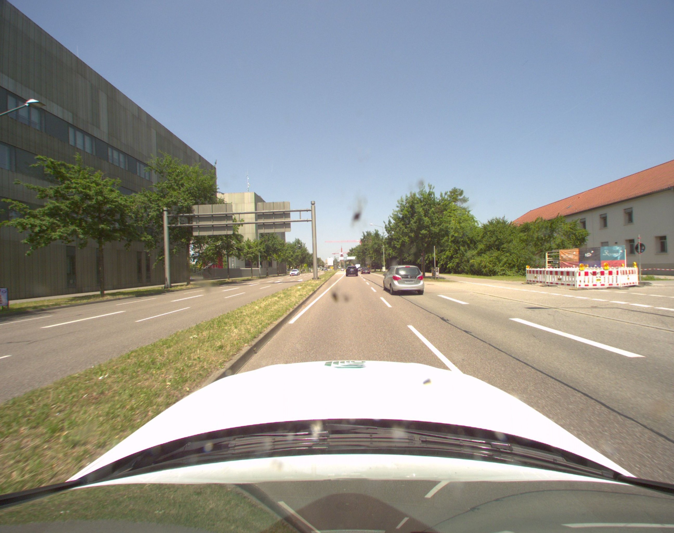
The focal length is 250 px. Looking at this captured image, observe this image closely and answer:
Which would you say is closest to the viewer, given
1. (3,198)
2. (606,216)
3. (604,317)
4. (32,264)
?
(604,317)

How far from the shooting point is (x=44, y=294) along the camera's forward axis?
66.5 feet

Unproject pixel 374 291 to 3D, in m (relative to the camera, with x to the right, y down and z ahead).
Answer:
(2.06, 1.61, 15.80)

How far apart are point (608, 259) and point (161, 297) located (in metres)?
34.6

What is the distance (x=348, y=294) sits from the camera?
1416 cm

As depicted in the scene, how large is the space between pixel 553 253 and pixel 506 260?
449cm

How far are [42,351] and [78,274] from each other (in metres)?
25.2

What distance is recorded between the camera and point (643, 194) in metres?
26.3

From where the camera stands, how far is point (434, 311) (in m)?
8.33

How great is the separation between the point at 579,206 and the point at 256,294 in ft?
153

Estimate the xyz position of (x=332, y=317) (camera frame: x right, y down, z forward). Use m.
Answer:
(-0.29, 1.57, 7.66)

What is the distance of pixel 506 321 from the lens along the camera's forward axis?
6831mm

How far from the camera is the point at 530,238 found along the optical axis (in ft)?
94.7

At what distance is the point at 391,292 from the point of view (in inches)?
579

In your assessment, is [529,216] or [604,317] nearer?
[604,317]

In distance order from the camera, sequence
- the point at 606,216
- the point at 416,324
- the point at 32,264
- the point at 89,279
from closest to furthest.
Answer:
the point at 416,324 < the point at 32,264 < the point at 89,279 < the point at 606,216

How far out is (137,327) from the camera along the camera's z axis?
7115mm

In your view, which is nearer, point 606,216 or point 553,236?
point 553,236

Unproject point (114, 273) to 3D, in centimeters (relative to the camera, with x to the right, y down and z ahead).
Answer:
(-2391, 87, 2650)

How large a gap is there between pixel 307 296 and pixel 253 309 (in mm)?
4241

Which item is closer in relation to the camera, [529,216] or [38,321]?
[38,321]

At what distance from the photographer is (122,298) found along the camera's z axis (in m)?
17.8

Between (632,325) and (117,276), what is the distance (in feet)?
122
